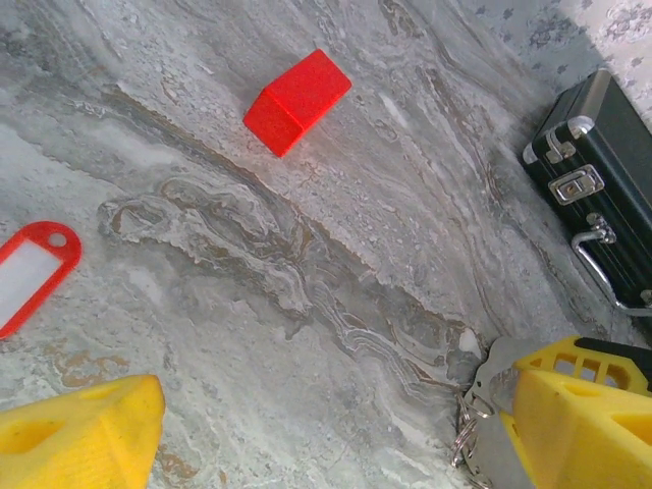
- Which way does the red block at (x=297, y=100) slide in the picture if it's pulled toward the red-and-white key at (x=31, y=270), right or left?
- left
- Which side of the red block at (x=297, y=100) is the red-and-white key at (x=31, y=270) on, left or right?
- left
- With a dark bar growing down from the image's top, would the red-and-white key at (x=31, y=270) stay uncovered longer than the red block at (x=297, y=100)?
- yes
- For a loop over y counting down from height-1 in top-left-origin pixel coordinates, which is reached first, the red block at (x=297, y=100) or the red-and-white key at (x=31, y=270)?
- the red-and-white key
